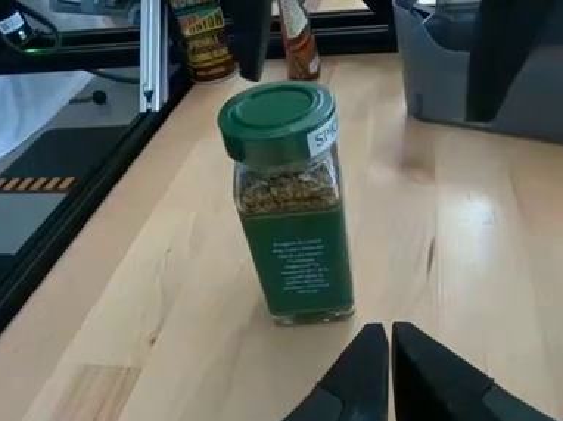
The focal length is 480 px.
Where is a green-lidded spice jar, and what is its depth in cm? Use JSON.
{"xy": [279, 117], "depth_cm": 17.3}
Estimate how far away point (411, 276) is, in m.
0.257
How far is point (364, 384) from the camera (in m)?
0.073
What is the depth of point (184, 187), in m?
0.343
